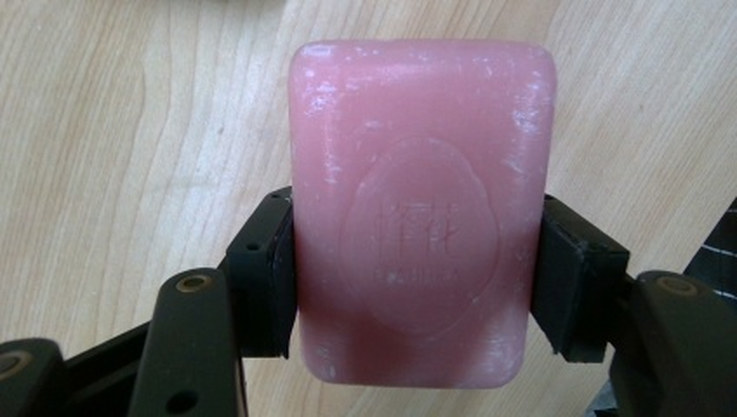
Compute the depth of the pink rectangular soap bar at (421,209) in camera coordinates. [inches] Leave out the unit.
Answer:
2.6
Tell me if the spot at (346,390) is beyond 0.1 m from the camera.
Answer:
yes
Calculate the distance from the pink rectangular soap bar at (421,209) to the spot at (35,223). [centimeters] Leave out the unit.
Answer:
18.2
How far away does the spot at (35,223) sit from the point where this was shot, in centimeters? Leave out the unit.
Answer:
16.3
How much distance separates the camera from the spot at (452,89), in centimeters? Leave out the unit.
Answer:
6.3
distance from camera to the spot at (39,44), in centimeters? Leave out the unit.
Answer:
14.3
